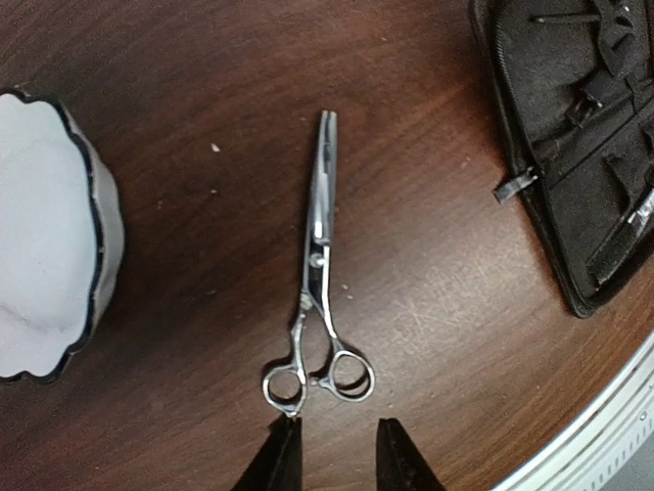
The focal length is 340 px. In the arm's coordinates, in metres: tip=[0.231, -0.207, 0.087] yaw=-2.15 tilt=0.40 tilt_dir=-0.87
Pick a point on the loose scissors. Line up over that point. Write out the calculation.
Loose scissors: at (319, 256)
Spot straight below the gripper: (320, 353)
Gap right in the image ≈ 0.000 m
Gap up in the image ≈ 0.050 m
Image right, in the arm's axes = (cos(yaw), sin(yaw)) = (cos(-2.15), sin(-2.15)) = (-0.547, -0.837)
Image up, in the arm's axes = (-sin(yaw), cos(yaw)) = (0.837, -0.547)
Move = gap right × image right + gap up × image up = 0.000 × (-0.547, -0.837) + 0.050 × (0.837, -0.547) = (0.042, -0.027) m
Target = tip + move = (0.231, -0.207) + (0.042, -0.027) = (0.273, -0.234) m
Distance to move = √(0.042² + (-0.027)²) = 0.050 m
Lined up already (within 0.02 m)? 0.050 ≥ 0.02, so no
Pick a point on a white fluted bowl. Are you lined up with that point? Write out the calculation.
White fluted bowl: at (102, 225)
Spot straight below the gripper: (320, 353)
Gap right in the image ≈ -0.088 m
Gap up in the image ≈ 0.064 m
Image right, in the arm's axes = (cos(yaw), sin(yaw)) = (cos(-2.15), sin(-2.15)) = (-0.547, -0.837)
Image up, in the arm's axes = (-sin(yaw), cos(yaw)) = (0.837, -0.547)
Move = gap right × image right + gap up × image up = -0.088 × (-0.547, -0.837) + 0.064 × (0.837, -0.547) = (0.102, 0.039) m
Target = tip + move = (0.231, -0.207) + (0.102, 0.039) = (0.333, -0.168) m
Distance to move = √(0.102² + 0.039²) = 0.109 m
Lined up (within 0.02 m)? 0.109 ≥ 0.02, so no
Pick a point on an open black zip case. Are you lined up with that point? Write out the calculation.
Open black zip case: at (588, 297)
Spot straight below the gripper: (320, 353)
Gap right in the image ≈ 0.172 m
Gap up in the image ≈ 0.023 m
Image right, in the arm's axes = (cos(yaw), sin(yaw)) = (cos(-2.15), sin(-2.15)) = (-0.547, -0.837)
Image up, in the arm's axes = (-sin(yaw), cos(yaw)) = (0.837, -0.547)
Move = gap right × image right + gap up × image up = 0.172 × (-0.547, -0.837) + 0.023 × (0.837, -0.547) = (-0.075, -0.157) m
Target = tip + move = (0.231, -0.207) + (-0.075, -0.157) = (0.156, -0.364) m
Distance to move = √((-0.075)² + (-0.157)²) = 0.174 m
Lined up (within 0.02 m)? 0.174 ≥ 0.02, so no
